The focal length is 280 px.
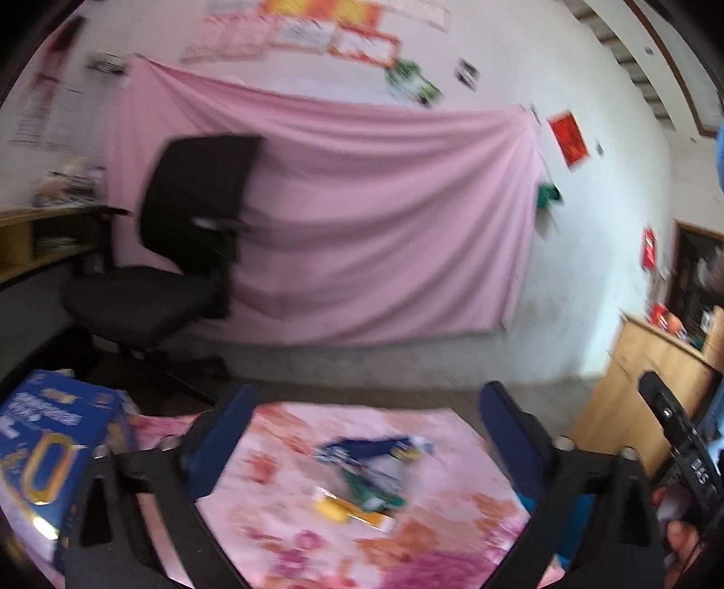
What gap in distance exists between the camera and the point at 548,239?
1259 millimetres

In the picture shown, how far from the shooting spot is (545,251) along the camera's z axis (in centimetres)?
127.5

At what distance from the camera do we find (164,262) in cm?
80.7

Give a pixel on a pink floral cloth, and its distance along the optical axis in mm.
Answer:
(281, 457), 264 mm

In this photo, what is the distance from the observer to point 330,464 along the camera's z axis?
0.275 metres

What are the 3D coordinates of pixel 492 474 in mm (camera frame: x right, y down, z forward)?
(163, 213, 276)

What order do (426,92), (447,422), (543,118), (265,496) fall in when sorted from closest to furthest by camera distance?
(265,496) < (447,422) < (426,92) < (543,118)

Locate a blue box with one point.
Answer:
(54, 435)

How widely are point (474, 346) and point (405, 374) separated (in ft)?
1.298

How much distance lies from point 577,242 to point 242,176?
1797 millimetres

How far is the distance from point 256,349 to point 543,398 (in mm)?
1667

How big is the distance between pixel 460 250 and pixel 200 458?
3.749 ft

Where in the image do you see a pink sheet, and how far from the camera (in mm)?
(362, 218), 972 mm

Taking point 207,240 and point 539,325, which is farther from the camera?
point 539,325

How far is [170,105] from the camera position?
640 millimetres

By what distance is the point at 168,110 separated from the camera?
2.111ft

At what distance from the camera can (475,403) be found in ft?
4.236

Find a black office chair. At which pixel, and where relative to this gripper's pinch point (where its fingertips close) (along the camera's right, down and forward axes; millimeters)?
(180, 253), offset (-616, -208, 651)

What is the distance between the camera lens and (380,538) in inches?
7.17

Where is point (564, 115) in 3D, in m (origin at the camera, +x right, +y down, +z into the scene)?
(1.211, -1.139, 1.032)

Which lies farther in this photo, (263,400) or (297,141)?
(263,400)
